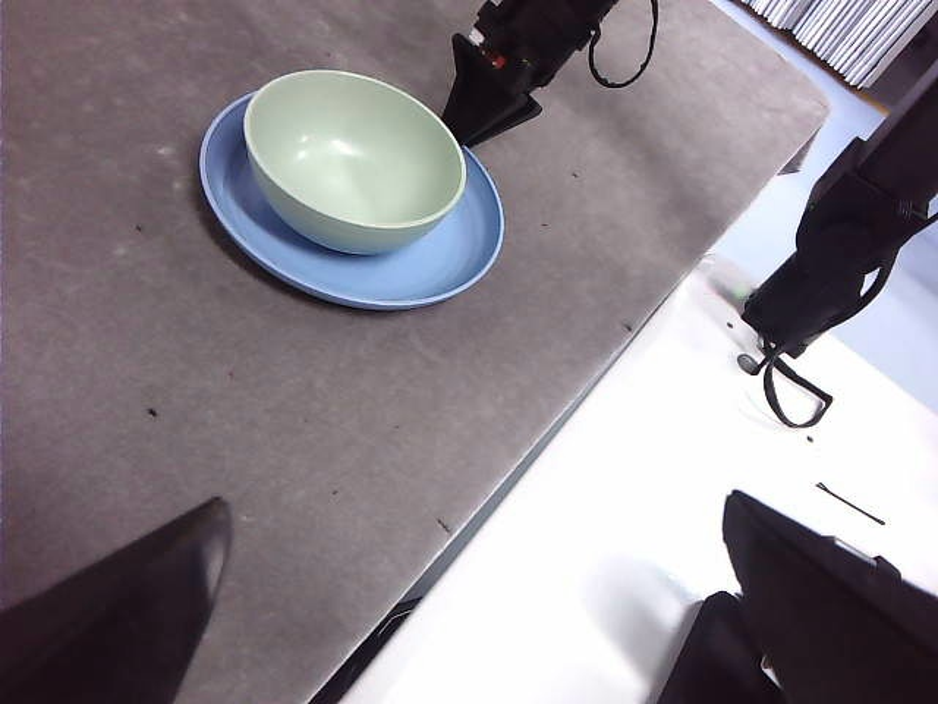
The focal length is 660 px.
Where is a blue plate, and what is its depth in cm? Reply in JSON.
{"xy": [421, 275], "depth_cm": 44.8}
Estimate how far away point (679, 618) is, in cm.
38.4
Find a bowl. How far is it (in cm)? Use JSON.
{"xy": [356, 165], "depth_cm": 47.0}
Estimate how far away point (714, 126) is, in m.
0.735
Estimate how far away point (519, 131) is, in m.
0.597
